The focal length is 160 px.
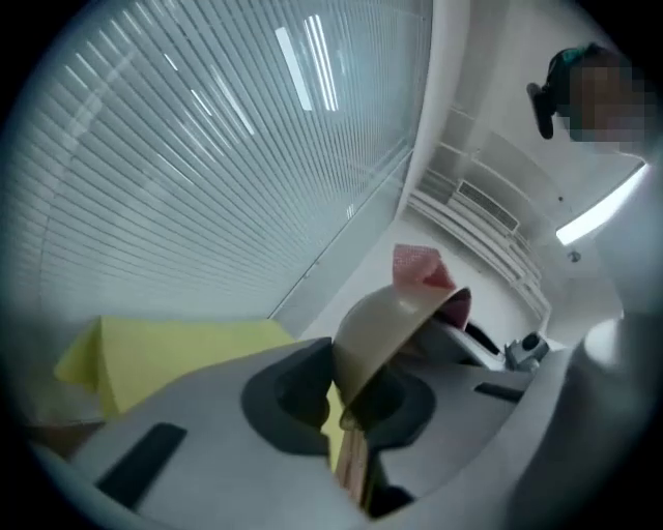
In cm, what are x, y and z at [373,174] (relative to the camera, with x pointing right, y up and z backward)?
(23.3, 50.3, -79.4)

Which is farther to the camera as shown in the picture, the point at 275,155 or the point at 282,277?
the point at 282,277

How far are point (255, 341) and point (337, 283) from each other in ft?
3.38

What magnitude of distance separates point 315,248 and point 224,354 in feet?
1.94

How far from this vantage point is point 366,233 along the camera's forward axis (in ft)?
4.27

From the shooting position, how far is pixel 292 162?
383 millimetres

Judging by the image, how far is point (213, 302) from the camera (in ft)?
1.46

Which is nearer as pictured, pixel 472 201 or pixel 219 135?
pixel 219 135

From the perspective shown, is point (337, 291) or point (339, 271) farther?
point (337, 291)

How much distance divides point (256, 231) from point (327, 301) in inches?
53.55

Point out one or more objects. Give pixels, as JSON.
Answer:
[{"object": "bowl", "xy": [387, 327]}]

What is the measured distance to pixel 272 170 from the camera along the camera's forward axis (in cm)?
35.5

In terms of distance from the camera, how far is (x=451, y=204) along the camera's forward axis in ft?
5.11

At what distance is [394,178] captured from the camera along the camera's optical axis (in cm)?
106.5

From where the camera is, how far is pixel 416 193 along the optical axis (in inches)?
66.81

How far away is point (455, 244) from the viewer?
1.90 metres

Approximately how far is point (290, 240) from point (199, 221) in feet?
1.12

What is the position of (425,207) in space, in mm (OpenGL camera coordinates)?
(1180, 713, -1747)
